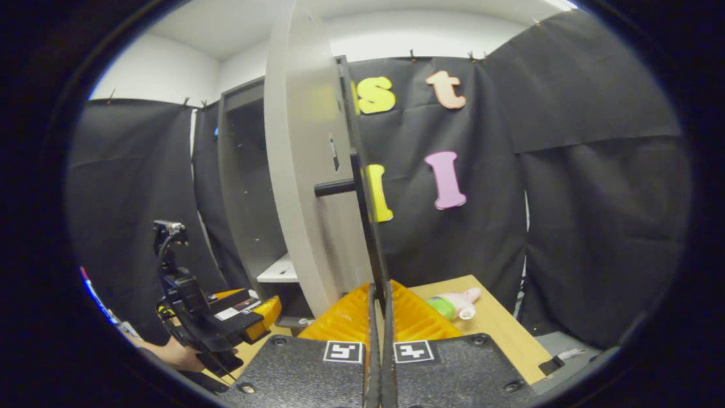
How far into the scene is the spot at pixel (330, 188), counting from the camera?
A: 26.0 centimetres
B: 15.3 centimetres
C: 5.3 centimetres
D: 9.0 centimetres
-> B
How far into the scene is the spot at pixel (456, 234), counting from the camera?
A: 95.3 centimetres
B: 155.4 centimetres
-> A
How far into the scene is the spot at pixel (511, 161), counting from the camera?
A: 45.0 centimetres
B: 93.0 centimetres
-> B
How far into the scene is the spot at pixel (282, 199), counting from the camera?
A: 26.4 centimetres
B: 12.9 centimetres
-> B
